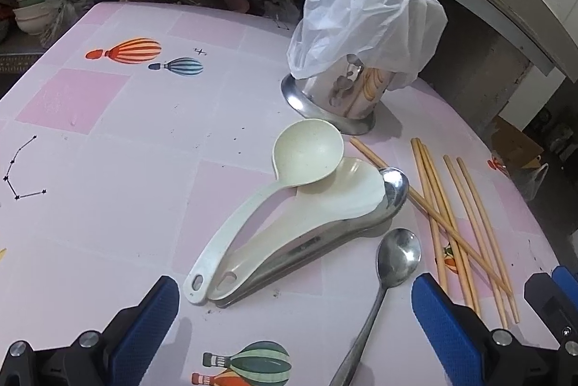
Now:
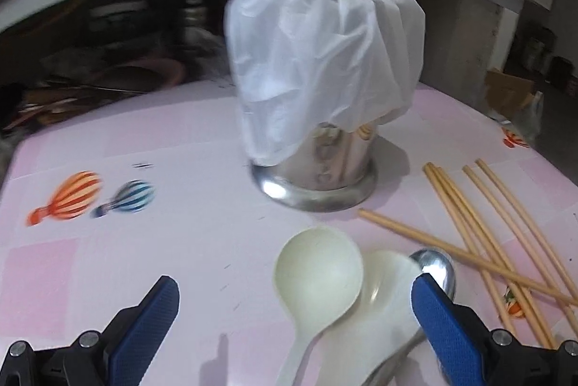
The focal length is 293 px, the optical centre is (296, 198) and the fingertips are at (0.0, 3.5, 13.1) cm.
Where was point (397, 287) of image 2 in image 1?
[363, 183]
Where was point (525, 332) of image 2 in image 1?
[455, 285]
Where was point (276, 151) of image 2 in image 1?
[311, 65]
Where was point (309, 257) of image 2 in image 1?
[306, 137]
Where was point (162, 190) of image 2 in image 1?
[209, 71]
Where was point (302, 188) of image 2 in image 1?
[316, 105]
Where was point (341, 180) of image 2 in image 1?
[346, 112]
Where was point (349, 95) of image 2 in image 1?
[374, 42]
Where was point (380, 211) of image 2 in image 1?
[367, 145]
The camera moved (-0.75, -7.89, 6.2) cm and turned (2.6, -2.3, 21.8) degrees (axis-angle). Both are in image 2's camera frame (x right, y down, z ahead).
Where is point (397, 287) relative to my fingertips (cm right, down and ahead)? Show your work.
Same point in image 1: (363, 183)
Lens distortion: small
Without the rotation = (363, 183) rotated by (-2.6, 2.3, -21.8) degrees = (367, 170)
Disparity in y = 170 - 287 = -117 px
Pixels from centre = 170 - 198 = -28 px
Depth = (focal length * move down - pixels from centre * move ahead) / disparity = (293 * (-7.89) - (-28) * 6.2) / (-117) = (-2311.77 - (-173.6)) / (-117) = -2138.17 / (-117) = 18.3 cm
Right of the camera: about 6.8 cm
Down from the camera: about 6.0 cm
From the fingertips = (right, down, depth) - fingertips = (6.8, 6.0, 18.3) - (0.0, 3.5, 13.1) = (6.8, 2.5, 5.2) cm
If I closed now, would that point be between the fingertips? no
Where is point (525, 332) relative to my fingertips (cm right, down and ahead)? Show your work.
Same point in image 1: (455, 285)
Lens distortion: too large to triangulate
Estimated depth: about 15.9 cm
Right of the camera: about 18.0 cm
Down from the camera: about 10.6 cm
From the fingertips = (right, down, depth) - fingertips = (18.0, 10.6, 15.9) - (0.0, 3.5, 13.1) = (18.0, 7.1, 2.8) cm
If I closed now, would that point be between the fingertips? no
